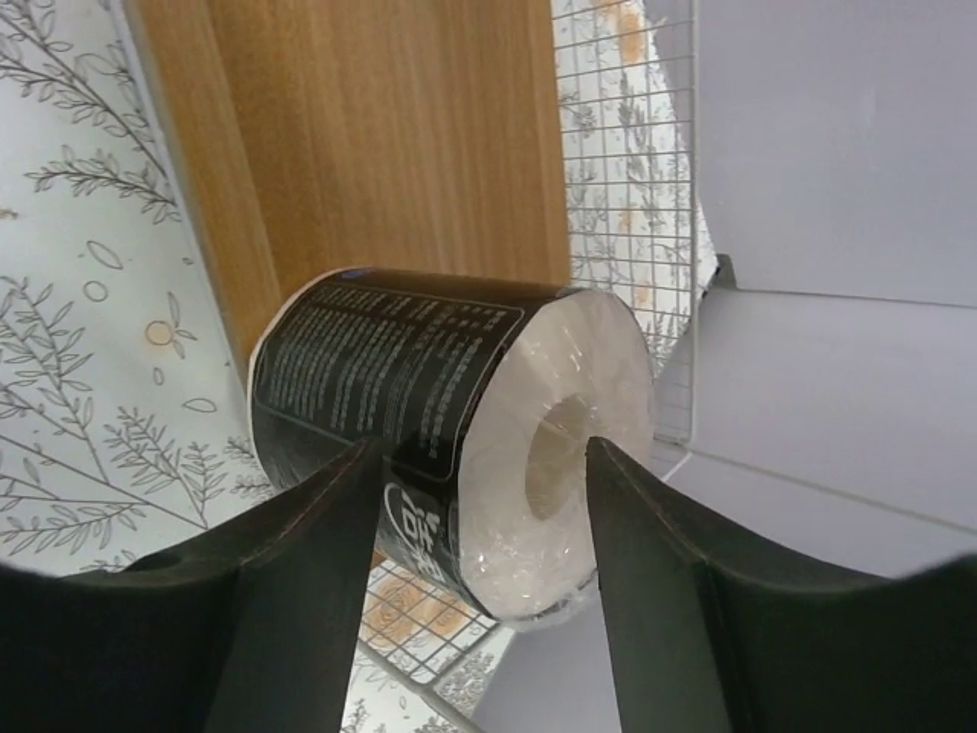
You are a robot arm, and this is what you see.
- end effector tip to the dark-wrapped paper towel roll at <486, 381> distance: 0.021 m
